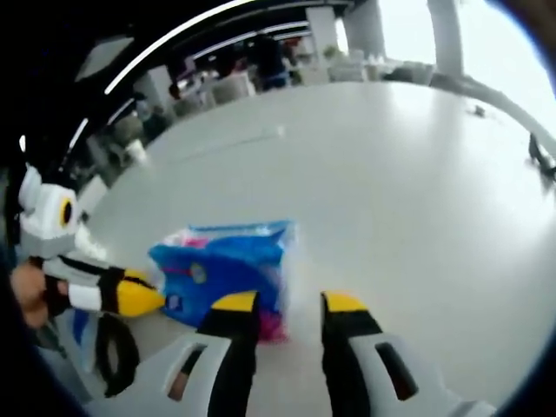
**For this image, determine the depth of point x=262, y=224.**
Point x=262, y=224 is at a depth of 7.5 in.

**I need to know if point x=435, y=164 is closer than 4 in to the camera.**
No.

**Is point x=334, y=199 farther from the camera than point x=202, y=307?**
Yes.

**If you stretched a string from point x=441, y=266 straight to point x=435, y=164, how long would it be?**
Measured in 3D, the distance from point x=441, y=266 to point x=435, y=164 is 6.4 in.

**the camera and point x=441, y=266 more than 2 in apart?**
Yes.

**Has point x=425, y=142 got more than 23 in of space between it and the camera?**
No.

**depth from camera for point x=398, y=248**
Seen from the camera, point x=398, y=248 lies at a depth of 5.4 in.

